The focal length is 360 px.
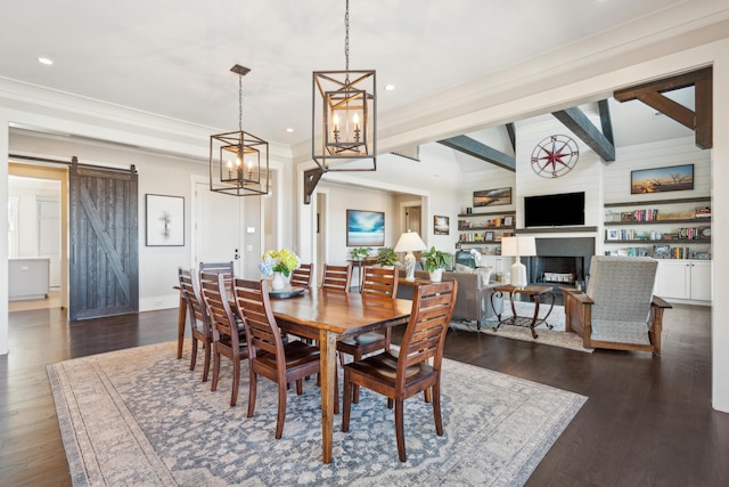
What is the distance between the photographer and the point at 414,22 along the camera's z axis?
2.65m

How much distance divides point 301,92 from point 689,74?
3332 millimetres

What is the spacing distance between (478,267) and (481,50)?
3.44m

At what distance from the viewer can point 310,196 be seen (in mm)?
5820

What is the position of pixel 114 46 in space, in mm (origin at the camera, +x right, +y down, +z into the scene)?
(-2074, -1635, 2955)

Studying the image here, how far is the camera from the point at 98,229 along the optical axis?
531 cm

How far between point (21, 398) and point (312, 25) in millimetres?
3463

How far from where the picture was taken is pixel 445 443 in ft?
6.52

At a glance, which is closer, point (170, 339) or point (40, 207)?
point (170, 339)

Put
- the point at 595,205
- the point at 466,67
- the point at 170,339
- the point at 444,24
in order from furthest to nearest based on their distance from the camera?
the point at 595,205
the point at 170,339
the point at 466,67
the point at 444,24

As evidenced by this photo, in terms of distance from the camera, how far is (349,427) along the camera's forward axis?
6.99 feet

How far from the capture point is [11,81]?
11.7 ft

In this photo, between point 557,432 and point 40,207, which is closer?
point 557,432

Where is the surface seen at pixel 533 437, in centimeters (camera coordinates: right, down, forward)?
(97, 111, 204)

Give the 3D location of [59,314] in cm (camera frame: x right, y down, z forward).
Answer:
(-471, 109, 551)

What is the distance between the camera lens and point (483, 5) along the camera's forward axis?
8.05 feet

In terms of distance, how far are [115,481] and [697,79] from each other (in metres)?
4.23

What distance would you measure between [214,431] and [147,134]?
3983 mm

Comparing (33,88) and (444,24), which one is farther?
(33,88)

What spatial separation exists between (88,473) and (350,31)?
10.5ft

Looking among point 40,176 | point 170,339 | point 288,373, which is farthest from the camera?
point 40,176

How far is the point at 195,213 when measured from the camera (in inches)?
249

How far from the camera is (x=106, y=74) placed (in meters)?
3.43
